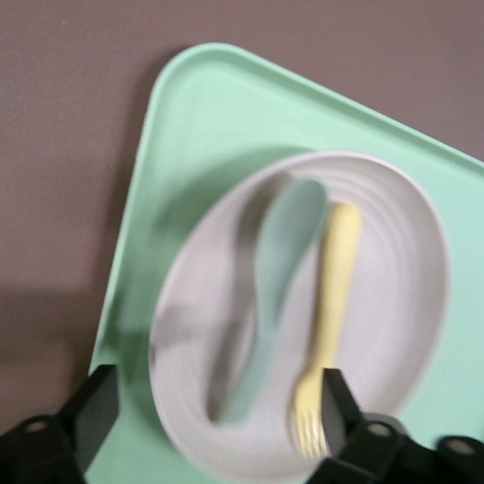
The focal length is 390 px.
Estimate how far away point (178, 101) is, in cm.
17.8
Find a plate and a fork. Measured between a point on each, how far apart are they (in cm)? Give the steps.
Plate: at (204, 318), depth: about 19.8 cm
Fork: at (343, 229), depth: about 22.2 cm
Difference across the image: about 8.9 cm
Depth difference = 22.2 - 19.8 = 2.4 cm
Straight-line distance = sqrt(difference across the image^2 + depth difference^2) = sqrt(8.9^2 + 2.4^2) = 9.2 cm
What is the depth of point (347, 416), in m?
0.118
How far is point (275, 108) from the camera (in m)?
0.200
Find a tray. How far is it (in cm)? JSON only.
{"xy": [228, 113], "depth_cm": 18.9}
